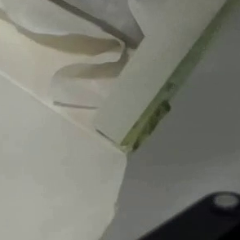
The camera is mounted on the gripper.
The point at (89, 22) has a depth from the camera of 306 millimetres.
The camera depth at the point at (105, 201) is 275 millimetres.
Straight-line distance, the point at (172, 79) to the point at (111, 158): 53 millimetres.
The z-distance from the camera to the point at (219, 22) is 225 millimetres.
The photo places the point at (172, 79) at a depth of 243 millimetres.
